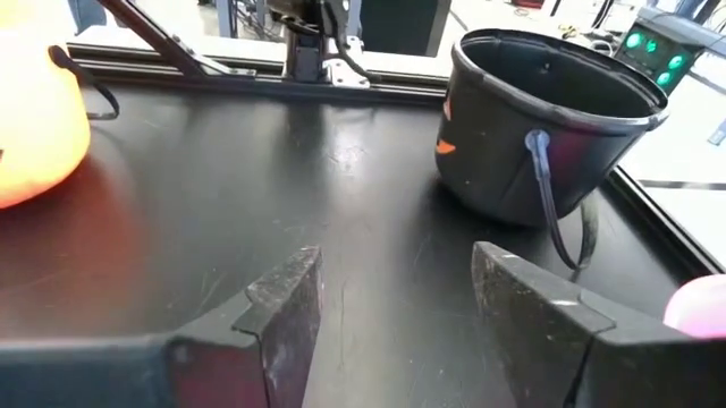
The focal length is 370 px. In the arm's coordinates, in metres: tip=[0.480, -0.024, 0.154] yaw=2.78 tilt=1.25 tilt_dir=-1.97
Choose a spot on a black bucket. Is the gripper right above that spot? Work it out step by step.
Black bucket: pixel (545, 125)
Where the gripper would land: below the image
Error right in the image ~ 0.121 m
Error up in the image ~ 0.161 m
Image right, in the arm's axes = (cos(yaw), sin(yaw)) = (cos(2.78), sin(2.78)) = (-0.935, 0.354)
Image up, in the arm's axes = (-sin(yaw), cos(yaw)) = (-0.354, -0.935)
Move = error right * image right + error up * image up = 0.121 * (-0.935, 0.354) + 0.161 * (-0.354, -0.935) = (-0.170, -0.108) m
New position = tip + move = (0.480, -0.024) + (-0.170, -0.108) = (0.310, -0.132) m
Distance to move = sqrt((-0.170)**2 + (-0.108)**2) = 0.201 m
Lined up (within 0.02 m)? 0.201 >= 0.02, so no
